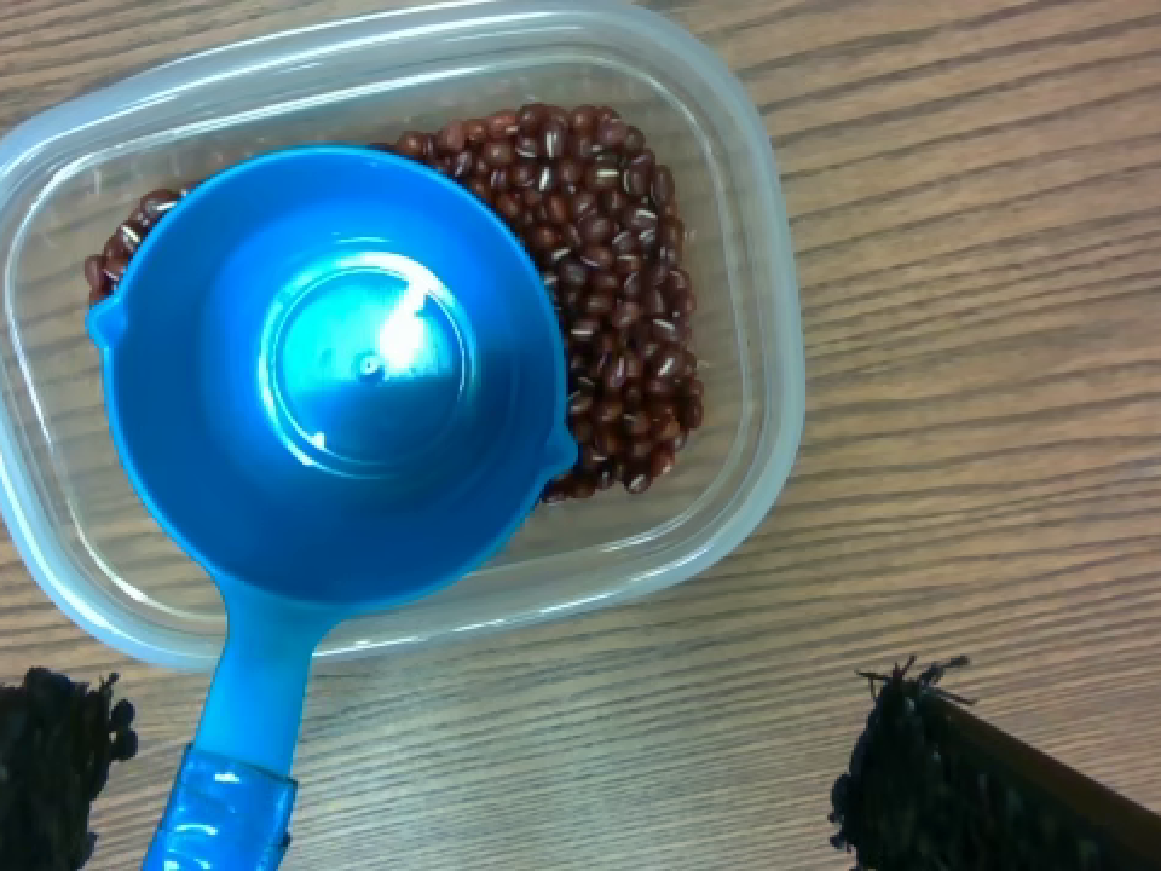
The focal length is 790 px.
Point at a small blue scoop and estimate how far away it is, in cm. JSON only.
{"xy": [327, 335], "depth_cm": 18.1}
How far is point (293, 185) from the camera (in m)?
0.15
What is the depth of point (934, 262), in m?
0.22
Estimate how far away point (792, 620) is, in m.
0.24
